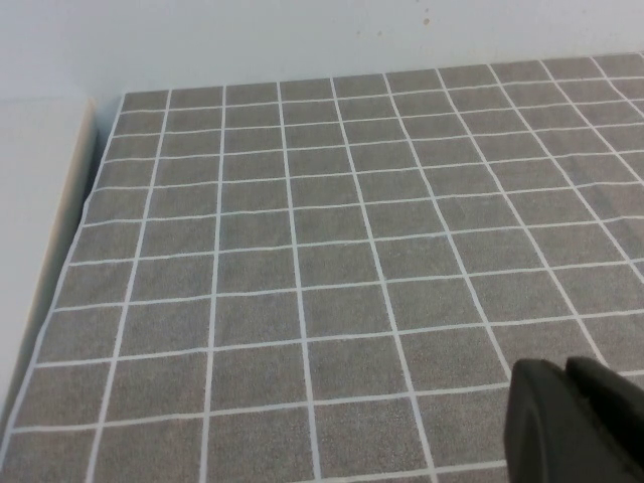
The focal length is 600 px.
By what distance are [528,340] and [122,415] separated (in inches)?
8.40

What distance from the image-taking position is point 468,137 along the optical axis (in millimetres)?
488

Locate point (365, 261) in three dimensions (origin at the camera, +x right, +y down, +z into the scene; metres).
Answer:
(0.027, 0.011, 0.380)

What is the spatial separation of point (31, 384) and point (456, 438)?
0.217m

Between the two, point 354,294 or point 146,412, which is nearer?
point 146,412

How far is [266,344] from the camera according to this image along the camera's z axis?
331 millimetres

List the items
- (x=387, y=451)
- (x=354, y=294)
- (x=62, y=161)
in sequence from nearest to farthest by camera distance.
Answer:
(x=387, y=451) < (x=354, y=294) < (x=62, y=161)

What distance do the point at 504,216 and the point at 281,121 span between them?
215mm

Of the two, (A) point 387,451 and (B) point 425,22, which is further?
(B) point 425,22

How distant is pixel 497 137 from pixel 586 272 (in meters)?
0.161

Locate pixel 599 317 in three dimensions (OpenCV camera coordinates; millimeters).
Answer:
(152, 40, 335)

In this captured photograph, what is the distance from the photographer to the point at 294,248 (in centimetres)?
39.2

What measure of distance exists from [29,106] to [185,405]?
389mm

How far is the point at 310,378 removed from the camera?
312mm

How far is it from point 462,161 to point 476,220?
7.4 cm

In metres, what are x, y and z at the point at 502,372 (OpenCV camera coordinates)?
(0.092, 0.066, 0.309)

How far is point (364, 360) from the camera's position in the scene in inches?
12.56

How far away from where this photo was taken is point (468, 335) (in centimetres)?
33.0

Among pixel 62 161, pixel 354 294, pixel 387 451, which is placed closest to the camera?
pixel 387 451

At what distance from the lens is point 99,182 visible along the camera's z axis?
18.09 inches

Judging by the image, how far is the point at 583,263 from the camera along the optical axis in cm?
36.9

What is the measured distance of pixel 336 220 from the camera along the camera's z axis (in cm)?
41.2

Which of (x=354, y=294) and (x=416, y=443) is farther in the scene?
(x=354, y=294)
